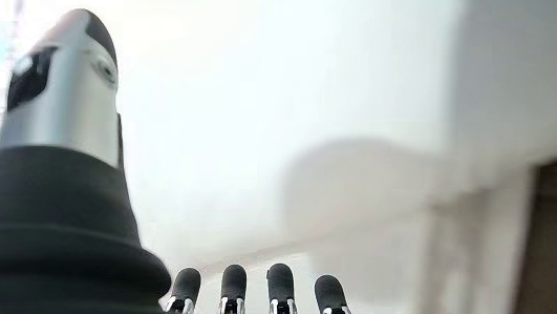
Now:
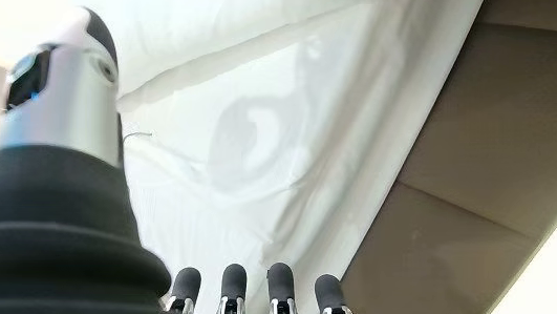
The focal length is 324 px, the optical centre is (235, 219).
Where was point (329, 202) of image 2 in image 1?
out of view
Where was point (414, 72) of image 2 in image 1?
[485, 226]
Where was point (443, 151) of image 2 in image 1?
[552, 300]
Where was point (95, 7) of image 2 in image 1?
[147, 205]
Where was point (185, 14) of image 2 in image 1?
[233, 209]
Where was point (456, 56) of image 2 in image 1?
[523, 201]
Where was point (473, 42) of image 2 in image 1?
[535, 186]
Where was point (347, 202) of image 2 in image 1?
out of view
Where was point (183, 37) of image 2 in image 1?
[232, 225]
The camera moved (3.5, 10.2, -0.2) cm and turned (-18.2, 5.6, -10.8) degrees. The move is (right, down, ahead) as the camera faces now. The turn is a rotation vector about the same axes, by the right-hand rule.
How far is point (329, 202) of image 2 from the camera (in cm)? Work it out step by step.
In image 1: out of view, so can't triangulate
Depth ≈ 40.5 cm
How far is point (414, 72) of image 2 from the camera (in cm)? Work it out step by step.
In image 1: (485, 226)
Lens distortion: too large to triangulate
Depth ≈ 37.6 cm
